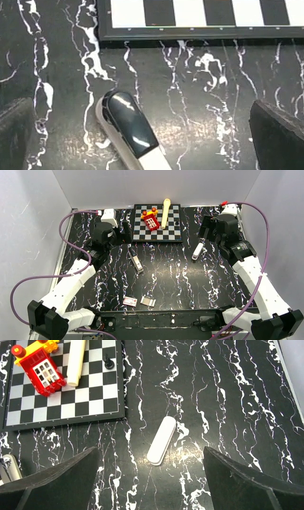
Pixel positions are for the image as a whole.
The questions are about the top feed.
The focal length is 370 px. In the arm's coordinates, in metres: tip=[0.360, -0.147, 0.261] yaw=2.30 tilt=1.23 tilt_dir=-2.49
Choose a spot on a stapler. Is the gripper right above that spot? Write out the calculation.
Stapler: pixel (143, 161)
Where the gripper would land: (91, 161)
Offset right in the image ≈ 0.043 m
Offset up in the image ≈ -0.003 m
Image right, in the arm's axes = (cos(yaw), sin(yaw)) = (cos(2.30), sin(2.30)) = (-0.666, 0.746)
Image up, in the arm's axes = (-sin(yaw), cos(yaw)) = (-0.746, -0.666)
Move = offset right × image right + offset up × image up = 0.043 × (-0.666, 0.746) + (-0.003) × (-0.746, -0.666) = (-0.026, 0.034) m
Target = tip + move = (0.360, -0.147) + (-0.026, 0.034) = (0.334, -0.113) m
Distance to move = √((-0.026)² + 0.034²) = 0.043 m
Lined up (within 0.02 m)? 0.043 ≥ 0.02, so no
